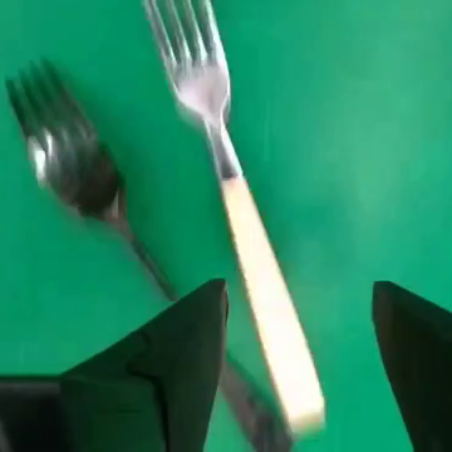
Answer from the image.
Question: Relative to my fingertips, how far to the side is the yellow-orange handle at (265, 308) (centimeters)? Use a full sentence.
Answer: The left/right gap between the gripper fingers and the yellow-orange handle at (265, 308) measures 0.9 cm left.

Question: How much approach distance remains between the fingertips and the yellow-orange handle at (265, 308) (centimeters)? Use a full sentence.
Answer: Along where the gripper points, the separation between its tips and the yellow-orange handle at (265, 308) is 5.8 cm.

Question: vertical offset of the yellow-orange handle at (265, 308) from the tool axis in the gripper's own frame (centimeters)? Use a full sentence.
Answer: In the wrist view, the vertical jog that puts the tool tip in line with the yellow-orange handle at (265, 308) is 3.9 cm down.

